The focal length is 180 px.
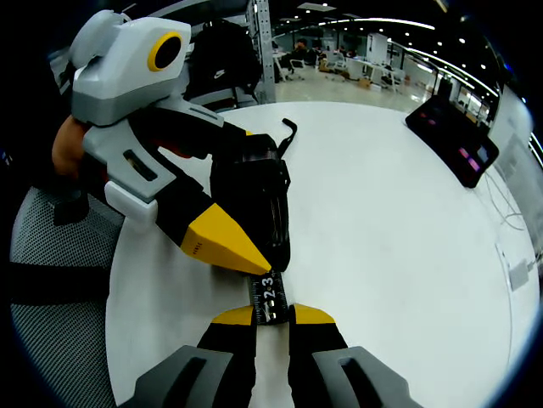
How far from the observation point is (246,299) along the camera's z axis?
136 mm

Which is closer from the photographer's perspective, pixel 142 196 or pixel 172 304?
pixel 142 196

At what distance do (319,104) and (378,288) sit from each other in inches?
15.19

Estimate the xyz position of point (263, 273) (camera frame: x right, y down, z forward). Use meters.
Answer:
(-0.006, 0.035, 0.108)

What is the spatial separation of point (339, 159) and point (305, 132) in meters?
0.084

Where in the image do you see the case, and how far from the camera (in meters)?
(252, 209), 0.109 meters

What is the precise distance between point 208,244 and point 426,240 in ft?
0.689

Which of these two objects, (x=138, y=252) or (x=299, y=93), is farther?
(x=299, y=93)

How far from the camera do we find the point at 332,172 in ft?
0.668

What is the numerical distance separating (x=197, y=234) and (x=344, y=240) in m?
0.125

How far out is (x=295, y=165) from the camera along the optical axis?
0.707 feet

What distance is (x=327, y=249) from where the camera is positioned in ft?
0.499

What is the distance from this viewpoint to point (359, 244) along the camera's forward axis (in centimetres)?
15.1

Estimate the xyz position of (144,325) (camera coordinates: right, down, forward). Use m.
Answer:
(-0.124, 0.105, 0.118)

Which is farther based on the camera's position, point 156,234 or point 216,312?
point 156,234

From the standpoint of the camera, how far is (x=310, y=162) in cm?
21.6

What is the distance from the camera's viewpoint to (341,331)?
111mm

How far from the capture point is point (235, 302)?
0.135m
